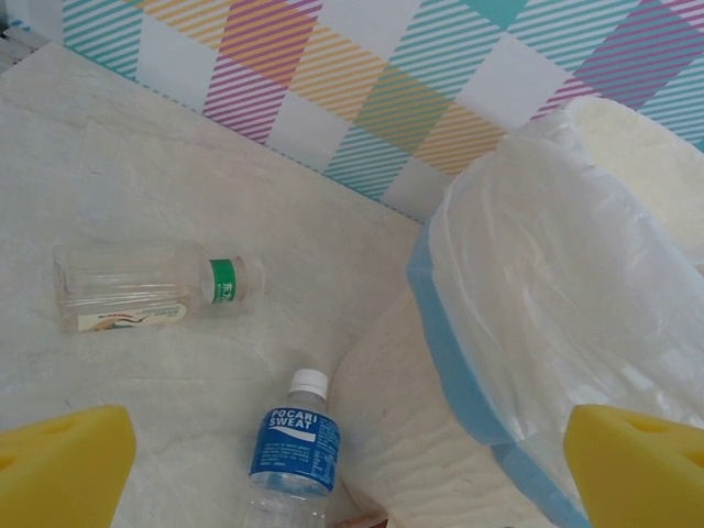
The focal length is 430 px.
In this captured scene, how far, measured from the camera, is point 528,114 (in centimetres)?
49.4

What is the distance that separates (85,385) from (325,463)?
0.619 feet

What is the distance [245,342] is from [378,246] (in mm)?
224

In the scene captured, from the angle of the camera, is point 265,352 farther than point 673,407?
Yes

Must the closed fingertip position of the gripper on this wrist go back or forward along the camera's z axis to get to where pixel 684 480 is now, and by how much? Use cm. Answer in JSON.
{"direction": "back", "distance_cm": 3.0}

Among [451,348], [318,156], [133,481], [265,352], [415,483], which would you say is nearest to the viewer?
[451,348]

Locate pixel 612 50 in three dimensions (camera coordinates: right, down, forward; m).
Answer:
(0.269, -0.217, 0.431)

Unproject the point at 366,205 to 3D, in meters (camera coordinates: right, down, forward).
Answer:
(0.029, -0.081, 0.586)

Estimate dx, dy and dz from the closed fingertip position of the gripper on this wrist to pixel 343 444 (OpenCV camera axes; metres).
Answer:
(-0.002, 0.113, 0.263)

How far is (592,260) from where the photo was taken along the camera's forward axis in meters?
0.156

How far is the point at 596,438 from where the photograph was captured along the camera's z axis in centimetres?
8.3

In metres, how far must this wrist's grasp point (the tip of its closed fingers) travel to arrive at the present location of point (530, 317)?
0.114

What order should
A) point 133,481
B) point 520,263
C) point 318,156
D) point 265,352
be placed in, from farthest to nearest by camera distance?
point 318,156, point 265,352, point 133,481, point 520,263

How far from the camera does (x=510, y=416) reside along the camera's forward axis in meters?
0.192

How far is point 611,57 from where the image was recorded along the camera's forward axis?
1.432 ft

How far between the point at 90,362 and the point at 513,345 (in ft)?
1.014

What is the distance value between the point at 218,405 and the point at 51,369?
0.126 m

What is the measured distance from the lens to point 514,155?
208mm

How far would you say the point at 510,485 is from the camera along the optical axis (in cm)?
21.8

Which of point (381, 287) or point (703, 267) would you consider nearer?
point (703, 267)

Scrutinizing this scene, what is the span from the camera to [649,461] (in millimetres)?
69

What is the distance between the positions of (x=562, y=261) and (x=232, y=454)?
289 mm

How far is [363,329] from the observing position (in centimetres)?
46.8

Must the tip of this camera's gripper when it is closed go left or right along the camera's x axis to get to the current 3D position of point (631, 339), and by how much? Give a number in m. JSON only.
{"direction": "right", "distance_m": 0.097}

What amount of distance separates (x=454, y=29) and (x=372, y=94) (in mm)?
112

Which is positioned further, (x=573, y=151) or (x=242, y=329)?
(x=242, y=329)

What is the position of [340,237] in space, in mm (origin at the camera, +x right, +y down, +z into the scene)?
(-6, -35, 529)
